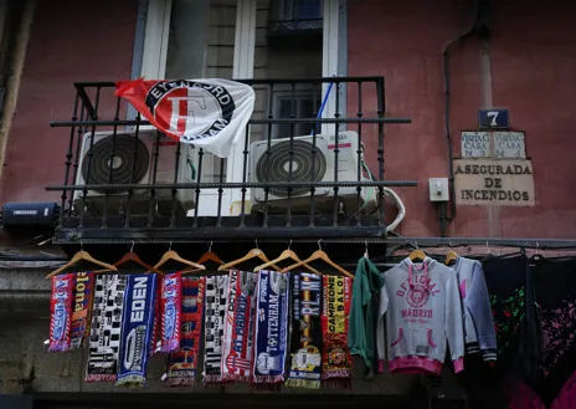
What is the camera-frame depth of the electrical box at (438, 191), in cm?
656.2
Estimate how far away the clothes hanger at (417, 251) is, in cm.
572.7
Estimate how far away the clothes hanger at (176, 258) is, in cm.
589.5
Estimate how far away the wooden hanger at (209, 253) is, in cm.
600.0
